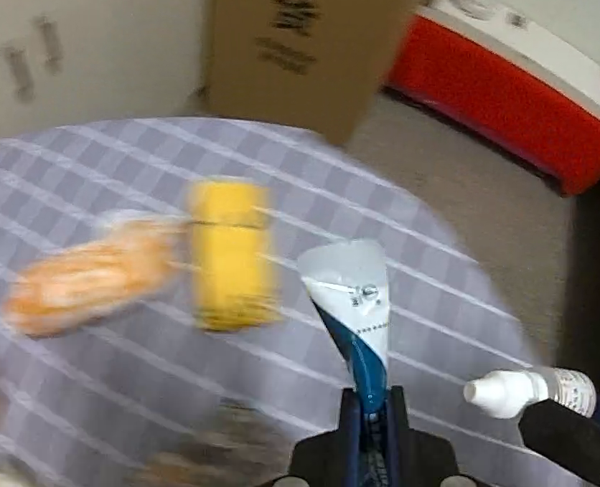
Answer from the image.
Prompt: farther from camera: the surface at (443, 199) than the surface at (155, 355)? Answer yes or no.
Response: Yes

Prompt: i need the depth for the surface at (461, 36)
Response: 1.133 metres

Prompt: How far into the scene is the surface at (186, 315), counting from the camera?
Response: 0.284 metres

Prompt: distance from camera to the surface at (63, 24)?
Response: 0.574 metres

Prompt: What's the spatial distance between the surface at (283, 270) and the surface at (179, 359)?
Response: 0.095 metres

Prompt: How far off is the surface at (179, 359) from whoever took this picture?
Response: 0.270 metres

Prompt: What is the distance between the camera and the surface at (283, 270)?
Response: 0.309 metres

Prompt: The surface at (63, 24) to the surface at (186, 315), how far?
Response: 0.589 metres

